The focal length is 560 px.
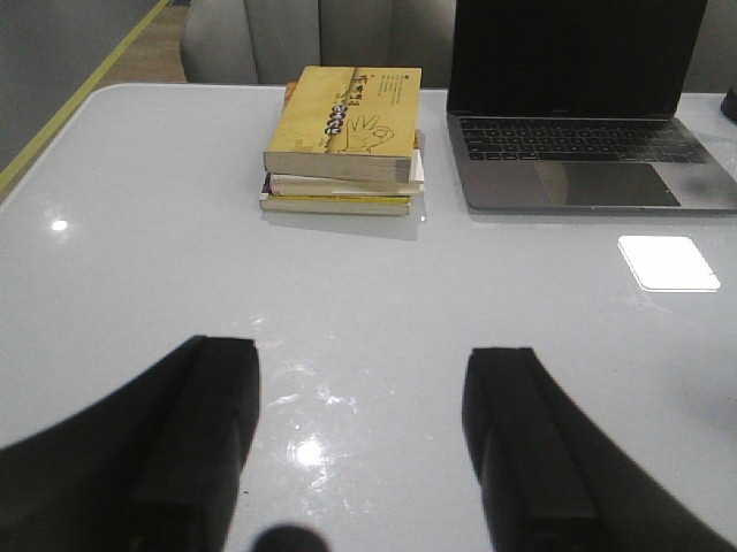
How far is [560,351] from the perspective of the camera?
449mm

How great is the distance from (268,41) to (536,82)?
1.676 ft

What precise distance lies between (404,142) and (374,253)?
117mm

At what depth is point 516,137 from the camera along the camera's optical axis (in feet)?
2.275

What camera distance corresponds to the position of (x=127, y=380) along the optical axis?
41.8 centimetres

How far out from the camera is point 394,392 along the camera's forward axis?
16.33 inches

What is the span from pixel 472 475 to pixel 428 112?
0.515 meters

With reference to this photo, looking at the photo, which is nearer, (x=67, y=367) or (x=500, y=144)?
(x=67, y=367)

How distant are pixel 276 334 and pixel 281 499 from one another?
0.446 ft

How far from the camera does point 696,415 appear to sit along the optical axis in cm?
40.7

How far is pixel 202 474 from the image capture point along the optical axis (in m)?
0.078

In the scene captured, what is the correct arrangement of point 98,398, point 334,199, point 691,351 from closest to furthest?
point 98,398 < point 691,351 < point 334,199

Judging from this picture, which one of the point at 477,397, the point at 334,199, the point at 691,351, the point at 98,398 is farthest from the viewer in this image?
the point at 334,199

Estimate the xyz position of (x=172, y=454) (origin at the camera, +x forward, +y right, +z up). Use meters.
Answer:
(0.081, -0.028, -0.029)

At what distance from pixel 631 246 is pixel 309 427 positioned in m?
0.359

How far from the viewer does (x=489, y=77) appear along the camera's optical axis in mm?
718

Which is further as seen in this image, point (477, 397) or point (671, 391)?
point (671, 391)

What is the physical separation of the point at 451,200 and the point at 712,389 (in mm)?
292

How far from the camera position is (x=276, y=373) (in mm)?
426

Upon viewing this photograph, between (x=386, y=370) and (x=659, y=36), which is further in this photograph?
(x=659, y=36)

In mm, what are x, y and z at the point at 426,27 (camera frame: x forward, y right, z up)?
(970, 98, 382)

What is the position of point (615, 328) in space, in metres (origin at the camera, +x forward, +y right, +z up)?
(0.469, 0.203, -0.064)

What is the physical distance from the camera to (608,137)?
697 mm
